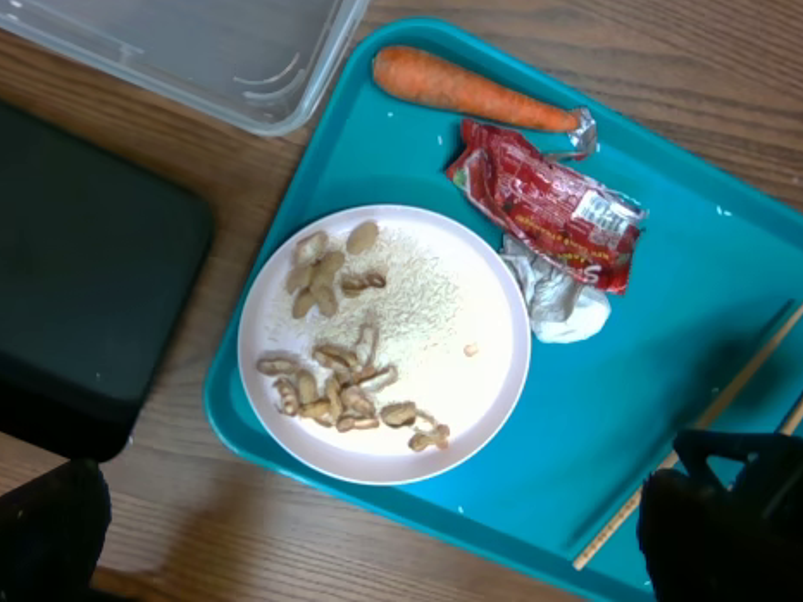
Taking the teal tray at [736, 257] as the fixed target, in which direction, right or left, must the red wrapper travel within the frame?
right
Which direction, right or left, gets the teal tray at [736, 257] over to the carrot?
left
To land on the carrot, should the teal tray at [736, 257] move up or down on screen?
up
